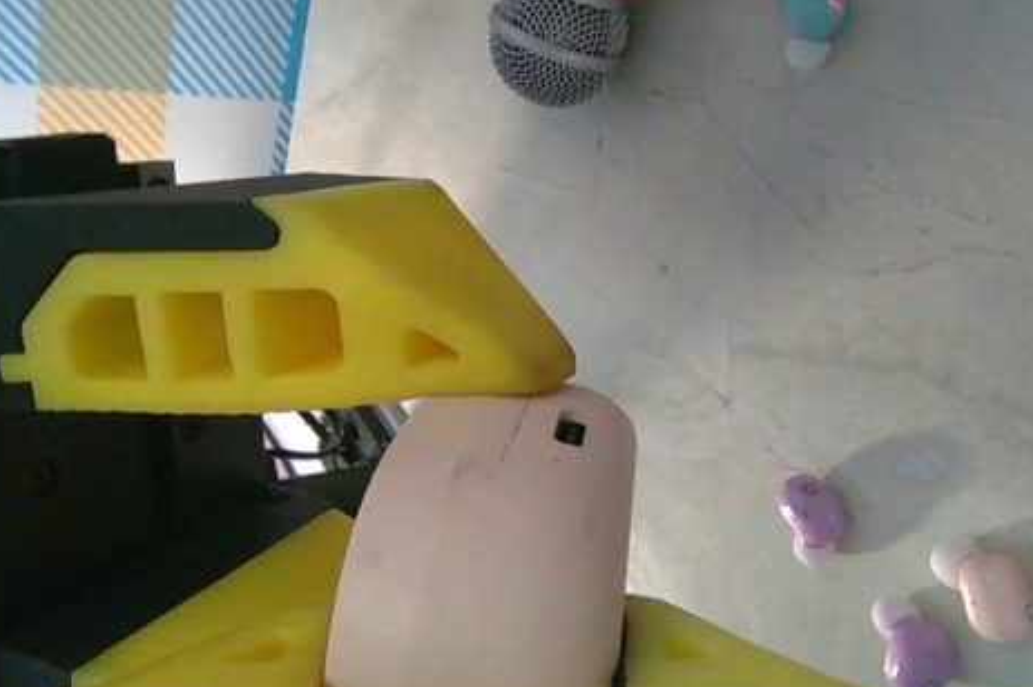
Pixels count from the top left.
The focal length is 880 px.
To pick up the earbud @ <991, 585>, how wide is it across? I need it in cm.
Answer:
1.7 cm
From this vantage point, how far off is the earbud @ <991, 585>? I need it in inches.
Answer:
8.6 in
